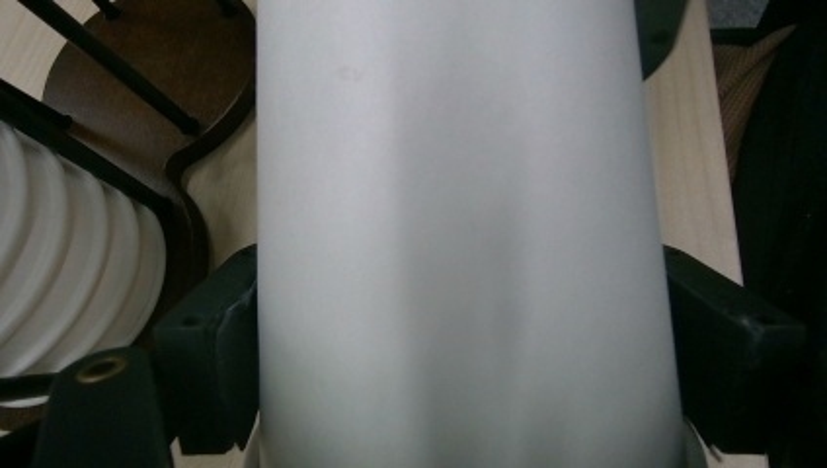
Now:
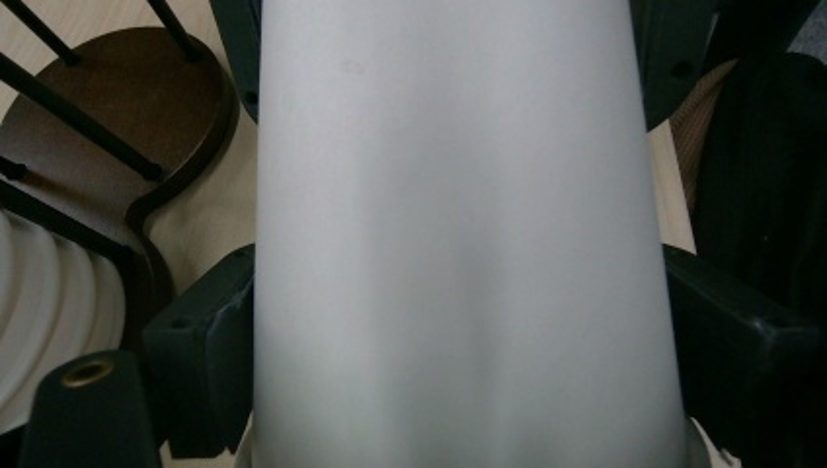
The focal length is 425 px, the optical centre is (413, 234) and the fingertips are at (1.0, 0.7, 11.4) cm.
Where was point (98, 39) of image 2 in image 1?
out of view
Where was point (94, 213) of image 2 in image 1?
[136, 165]
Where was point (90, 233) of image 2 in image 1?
[134, 182]
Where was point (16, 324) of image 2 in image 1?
[70, 266]
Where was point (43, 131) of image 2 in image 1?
[87, 84]
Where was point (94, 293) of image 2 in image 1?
[138, 241]
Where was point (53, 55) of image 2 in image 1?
[95, 8]
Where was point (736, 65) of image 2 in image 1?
[792, 32]
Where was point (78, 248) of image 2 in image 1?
[124, 197]
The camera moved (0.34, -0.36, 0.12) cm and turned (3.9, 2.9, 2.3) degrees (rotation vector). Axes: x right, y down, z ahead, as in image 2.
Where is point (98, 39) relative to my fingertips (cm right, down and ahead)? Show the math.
Match in image 1: out of view, so can't triangulate
Depth by eye: about 21.4 cm
Right of the camera: about -16.1 cm
Down from the camera: about -9.9 cm
From the fingertips = (right, down, depth) - fingertips = (-16.1, -9.9, 21.4) - (1.0, 0.7, 11.4) = (-17.1, -10.6, 10.0) cm
If I closed now, would that point be between the fingertips? no
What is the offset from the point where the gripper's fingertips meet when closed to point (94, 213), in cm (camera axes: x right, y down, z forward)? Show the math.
Match in image 1: (136, 165)
Lens distortion: small
With the camera's turn undone = (136, 165) rotated by (-3.9, -2.9, -2.3) degrees = (105, 204)
Shift in x = 105 - 94 = 11 px
Pixels from centre = 105 - 413 = -308 px
Depth = (focal length * move right - pixels from centre * move ahead) / shift = (425 * 0.34 - (-308) * 0.12) / 11 = (144.5 - (-36.96)) / 11 = 181.46 / 11 = 16.5 cm
Right of the camera = (x - centre x) * depth / focal length = (94 - 413) * 16.5 / 425 = -12.4 cm
Down from the camera = (y - centre y) * depth / focal length = (213 - 234) * 16.5 / 425 = -0.8 cm
From the fingertips = (right, down, depth) - fingertips = (-12.4, -0.8, 16.5) - (1.0, 0.7, 11.4) = (-13.4, -1.5, 5.1) cm
If I closed now, would that point be between the fingertips? no
